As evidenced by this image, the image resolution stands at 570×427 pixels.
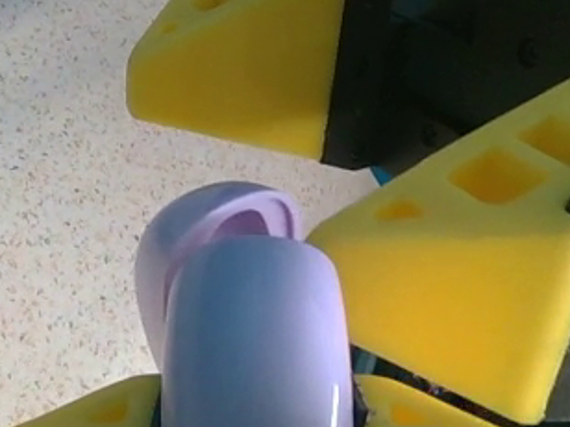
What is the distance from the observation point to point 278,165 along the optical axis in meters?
0.554

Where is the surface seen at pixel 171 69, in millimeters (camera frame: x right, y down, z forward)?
(-26, -33, 160)

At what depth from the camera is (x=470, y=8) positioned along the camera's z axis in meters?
0.182

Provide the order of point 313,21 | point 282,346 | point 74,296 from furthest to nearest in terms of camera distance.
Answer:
point 74,296
point 313,21
point 282,346

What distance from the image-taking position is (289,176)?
22.14 inches

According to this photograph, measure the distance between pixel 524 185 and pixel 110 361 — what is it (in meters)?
0.278

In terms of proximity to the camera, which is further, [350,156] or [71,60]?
[71,60]

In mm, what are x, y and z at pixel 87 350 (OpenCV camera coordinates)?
(-92, 63, 336)

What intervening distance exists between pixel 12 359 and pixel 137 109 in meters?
0.182

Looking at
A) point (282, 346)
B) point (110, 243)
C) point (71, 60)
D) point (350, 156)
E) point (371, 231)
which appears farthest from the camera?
point (71, 60)

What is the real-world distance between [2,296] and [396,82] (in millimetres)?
200

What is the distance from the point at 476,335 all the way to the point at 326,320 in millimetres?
31

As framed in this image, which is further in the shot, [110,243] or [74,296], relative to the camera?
[110,243]

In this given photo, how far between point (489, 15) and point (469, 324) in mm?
92

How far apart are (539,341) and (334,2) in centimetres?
10.6

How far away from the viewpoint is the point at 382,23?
0.187 metres

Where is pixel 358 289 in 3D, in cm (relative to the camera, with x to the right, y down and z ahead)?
(1.0, 1.0, 10.2)

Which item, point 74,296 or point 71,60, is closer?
point 74,296

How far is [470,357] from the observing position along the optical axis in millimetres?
102

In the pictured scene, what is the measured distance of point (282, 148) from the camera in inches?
7.45

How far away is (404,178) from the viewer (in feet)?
0.345

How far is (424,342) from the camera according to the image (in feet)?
0.337

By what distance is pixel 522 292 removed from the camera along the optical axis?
9.6 cm
